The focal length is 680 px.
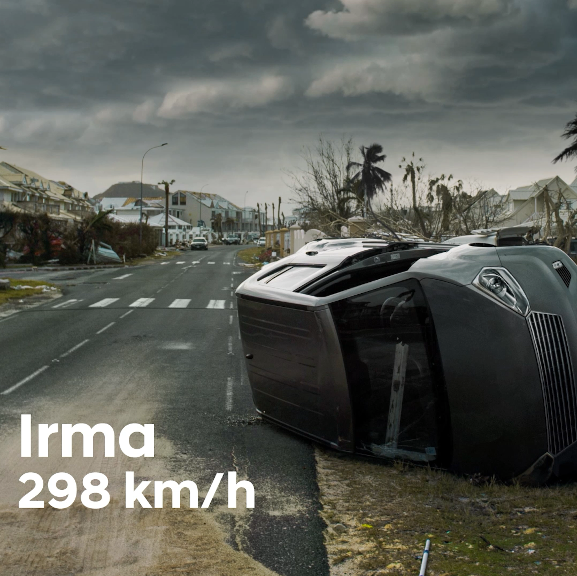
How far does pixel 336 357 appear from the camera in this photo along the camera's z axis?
5.92 meters

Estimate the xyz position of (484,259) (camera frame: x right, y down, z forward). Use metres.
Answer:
(1.60, -0.23, 5.57)

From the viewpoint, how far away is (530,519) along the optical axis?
4.86 metres

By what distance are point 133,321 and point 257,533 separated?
1431 cm

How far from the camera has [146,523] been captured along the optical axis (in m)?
5.03

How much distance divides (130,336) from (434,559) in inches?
489

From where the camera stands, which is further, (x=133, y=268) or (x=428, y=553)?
(x=133, y=268)

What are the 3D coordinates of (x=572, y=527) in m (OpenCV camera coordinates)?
(1.94, 1.63, 4.67)

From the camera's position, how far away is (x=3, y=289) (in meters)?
27.6

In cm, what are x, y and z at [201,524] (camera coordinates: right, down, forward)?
(-64, 174, 503)

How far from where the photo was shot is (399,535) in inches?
187

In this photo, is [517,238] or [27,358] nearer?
[517,238]

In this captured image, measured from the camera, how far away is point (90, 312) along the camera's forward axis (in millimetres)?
20938

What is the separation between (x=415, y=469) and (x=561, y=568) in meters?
2.00

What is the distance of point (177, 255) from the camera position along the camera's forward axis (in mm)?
68938

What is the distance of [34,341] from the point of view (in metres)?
15.2

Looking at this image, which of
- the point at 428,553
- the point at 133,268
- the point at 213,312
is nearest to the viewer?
the point at 428,553

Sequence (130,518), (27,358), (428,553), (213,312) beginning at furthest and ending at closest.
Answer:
(213,312)
(27,358)
(130,518)
(428,553)

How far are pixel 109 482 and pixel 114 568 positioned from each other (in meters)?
1.79

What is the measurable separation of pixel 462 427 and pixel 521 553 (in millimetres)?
1232

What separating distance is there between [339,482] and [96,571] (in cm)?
235

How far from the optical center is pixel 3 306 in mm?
23250

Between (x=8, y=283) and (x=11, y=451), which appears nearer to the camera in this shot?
(x=11, y=451)
